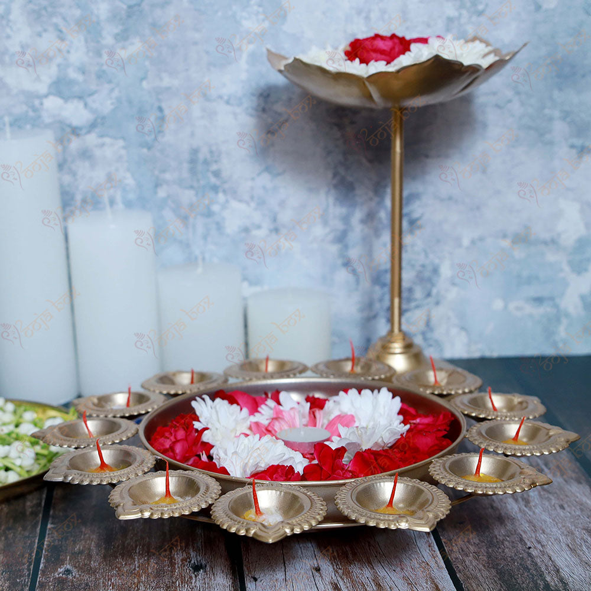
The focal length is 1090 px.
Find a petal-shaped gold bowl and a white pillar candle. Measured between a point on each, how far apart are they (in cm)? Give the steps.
Petal-shaped gold bowl: at (391, 83), depth ≈ 92.1 cm
White pillar candle: at (114, 300), depth ≈ 99.3 cm
Difference across the image ≈ 30.7 cm
Depth difference = 99.3 - 92.1 = 7.2 cm
Total distance = sqrt(difference across the image^2 + depth difference^2) = sqrt(30.7^2 + 7.2^2) = 31.5 cm
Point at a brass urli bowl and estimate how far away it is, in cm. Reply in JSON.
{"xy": [300, 394], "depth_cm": 83.7}
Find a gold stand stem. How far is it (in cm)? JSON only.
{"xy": [396, 336], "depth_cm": 104.4}
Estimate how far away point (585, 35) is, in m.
1.082
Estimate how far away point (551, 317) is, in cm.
115.8
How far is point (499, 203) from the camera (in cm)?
112.4
